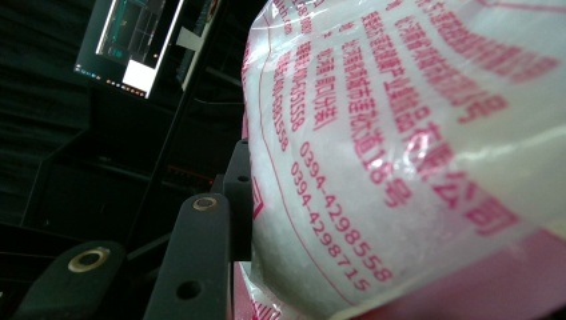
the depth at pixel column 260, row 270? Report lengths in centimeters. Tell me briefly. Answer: The distance from the camera to pixel column 260, row 270 is 8.5 centimeters.
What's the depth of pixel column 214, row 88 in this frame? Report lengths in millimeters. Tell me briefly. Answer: From the viewpoint of this photo, pixel column 214, row 88 is 1811 millimeters away.
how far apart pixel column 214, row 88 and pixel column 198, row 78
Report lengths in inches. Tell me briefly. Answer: As the crow flies, pixel column 214, row 88 to pixel column 198, row 78 is 30.1 inches.
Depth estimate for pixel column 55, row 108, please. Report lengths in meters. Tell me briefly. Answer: The camera is separated from pixel column 55, row 108 by 1.744 meters.
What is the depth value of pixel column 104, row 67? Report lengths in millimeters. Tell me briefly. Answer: Pixel column 104, row 67 sits 1452 millimeters from the camera.
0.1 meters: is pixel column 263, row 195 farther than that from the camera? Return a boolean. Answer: false
